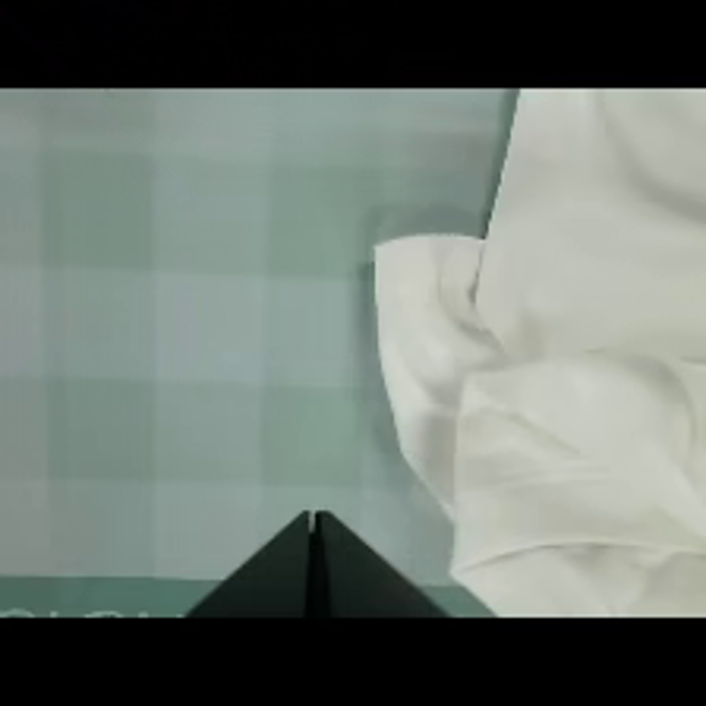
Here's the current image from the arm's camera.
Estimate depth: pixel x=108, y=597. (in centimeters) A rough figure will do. Approximately 30 centimeters
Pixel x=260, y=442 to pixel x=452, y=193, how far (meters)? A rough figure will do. Approximately 0.12 meters
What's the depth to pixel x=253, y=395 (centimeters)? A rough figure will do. Approximately 28 centimeters
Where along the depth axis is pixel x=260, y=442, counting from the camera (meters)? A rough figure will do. Approximately 0.29 meters
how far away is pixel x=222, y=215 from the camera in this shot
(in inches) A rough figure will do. Approximately 11 inches
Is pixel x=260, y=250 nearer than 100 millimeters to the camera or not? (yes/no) No
